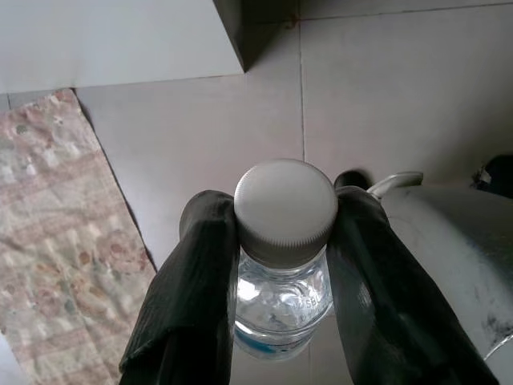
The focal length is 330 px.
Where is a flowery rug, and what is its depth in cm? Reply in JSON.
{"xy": [77, 273], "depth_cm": 71.9}
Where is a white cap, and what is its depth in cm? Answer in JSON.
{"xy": [285, 200], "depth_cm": 8.3}
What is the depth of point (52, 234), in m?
0.708
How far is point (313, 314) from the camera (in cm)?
11.7
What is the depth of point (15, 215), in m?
0.707
